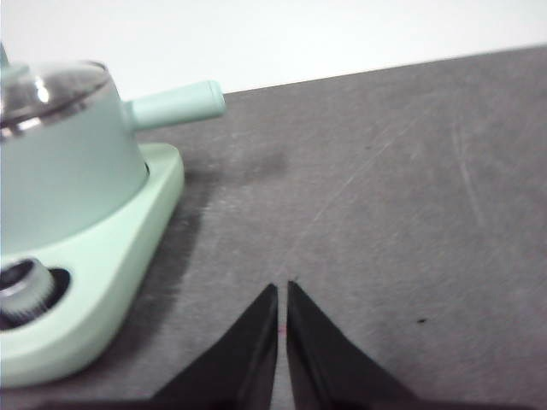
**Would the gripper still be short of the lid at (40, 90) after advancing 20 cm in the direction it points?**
no

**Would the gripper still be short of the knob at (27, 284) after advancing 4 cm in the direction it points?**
yes

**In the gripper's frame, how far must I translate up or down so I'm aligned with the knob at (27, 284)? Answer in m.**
down: 0.052 m

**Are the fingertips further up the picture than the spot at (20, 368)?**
yes

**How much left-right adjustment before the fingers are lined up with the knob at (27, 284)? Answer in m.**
left: 0.147 m

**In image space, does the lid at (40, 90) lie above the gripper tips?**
yes

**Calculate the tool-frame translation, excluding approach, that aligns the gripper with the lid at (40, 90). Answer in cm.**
left: 16.1 cm, up: 4.9 cm

